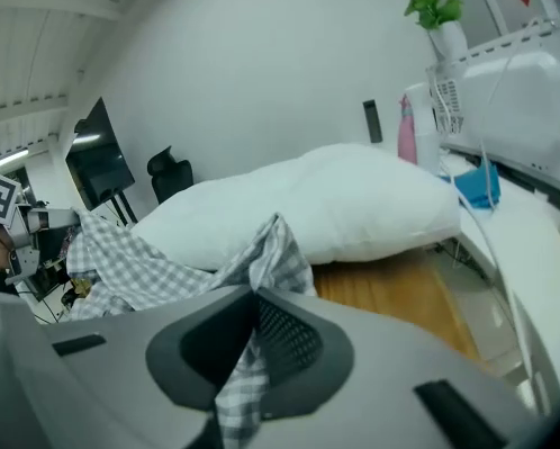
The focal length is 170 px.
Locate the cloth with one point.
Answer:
[135,260]

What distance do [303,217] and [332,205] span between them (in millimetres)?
33

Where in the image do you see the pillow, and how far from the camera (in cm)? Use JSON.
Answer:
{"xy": [321, 198], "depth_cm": 18.1}

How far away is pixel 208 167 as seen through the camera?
1129mm

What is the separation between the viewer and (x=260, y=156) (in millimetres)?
1026

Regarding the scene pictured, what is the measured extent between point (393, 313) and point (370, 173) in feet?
0.48

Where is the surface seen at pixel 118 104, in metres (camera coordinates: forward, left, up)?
(0.924, 1.529, 1.143)

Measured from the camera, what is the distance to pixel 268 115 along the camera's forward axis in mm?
881

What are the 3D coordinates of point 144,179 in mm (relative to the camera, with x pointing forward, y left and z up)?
(1325, 1356, 431)

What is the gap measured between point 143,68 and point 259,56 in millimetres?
1032

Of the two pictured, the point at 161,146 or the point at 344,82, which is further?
the point at 161,146

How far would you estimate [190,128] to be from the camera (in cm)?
99.3

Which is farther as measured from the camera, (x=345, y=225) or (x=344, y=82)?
(x=344, y=82)

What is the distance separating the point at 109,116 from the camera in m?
1.00

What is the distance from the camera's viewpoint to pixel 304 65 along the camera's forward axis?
69.8 centimetres

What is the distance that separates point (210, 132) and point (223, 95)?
0.874ft

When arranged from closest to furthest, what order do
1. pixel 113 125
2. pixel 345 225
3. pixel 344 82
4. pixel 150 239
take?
pixel 345 225, pixel 150 239, pixel 344 82, pixel 113 125

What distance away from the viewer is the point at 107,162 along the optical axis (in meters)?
0.83

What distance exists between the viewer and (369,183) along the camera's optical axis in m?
0.16
